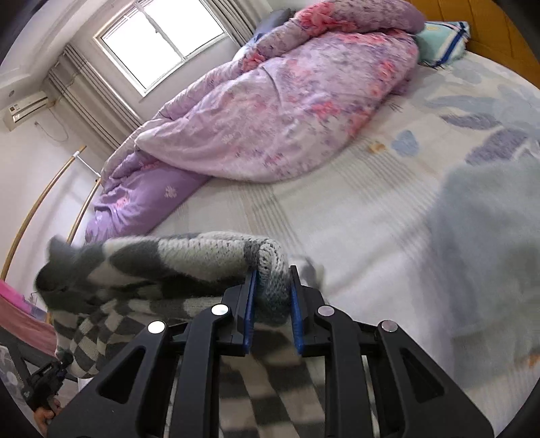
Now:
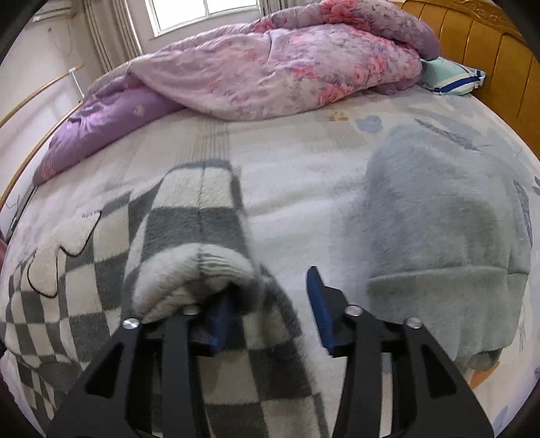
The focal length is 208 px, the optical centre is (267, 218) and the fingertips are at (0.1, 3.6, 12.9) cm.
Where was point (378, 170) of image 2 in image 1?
[446, 235]
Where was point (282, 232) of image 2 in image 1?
[371, 300]
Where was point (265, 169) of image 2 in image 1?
[334, 236]
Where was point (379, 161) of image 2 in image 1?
[445, 226]
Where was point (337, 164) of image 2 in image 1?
[396, 209]
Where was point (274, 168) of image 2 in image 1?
[341, 233]
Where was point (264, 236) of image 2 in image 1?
[357, 309]
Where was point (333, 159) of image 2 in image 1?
[390, 203]
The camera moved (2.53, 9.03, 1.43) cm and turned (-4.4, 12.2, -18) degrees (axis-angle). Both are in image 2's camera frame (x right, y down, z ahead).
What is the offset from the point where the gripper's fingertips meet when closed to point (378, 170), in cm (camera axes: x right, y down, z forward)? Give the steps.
Match in image 1: (446, 235)
Lens distortion: too large to triangulate
Estimated depth ≈ 15.9 cm
Right of the camera ≈ 9.6 cm
Down from the camera ≈ -4.2 cm
Offset = (right, down, depth) − fingertips = (9.6, -4.2, 15.9) − (0.1, 3.6, 12.9) = (9.5, -7.8, 3.0) cm
If I closed now, would that point be between the fingertips? no
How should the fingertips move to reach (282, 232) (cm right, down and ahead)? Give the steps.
Match in image 1: (371, 300)
Lens distortion: too large to triangulate
Estimated depth ≈ 21.7 cm
Right of the camera = (x − centre x) × depth ÷ focal length = (282 − 267) × 21.7 ÷ 208 = 1.6 cm
Down from the camera = (y − centre y) × depth ÷ focal length = (232 − 218) × 21.7 ÷ 208 = 1.5 cm
Offset = (right, down, depth) − fingertips = (1.6, 1.5, 21.7) − (0.1, 3.6, 12.9) = (1.5, -2.1, 8.8) cm
If I closed now, would that point be between the fingertips? no
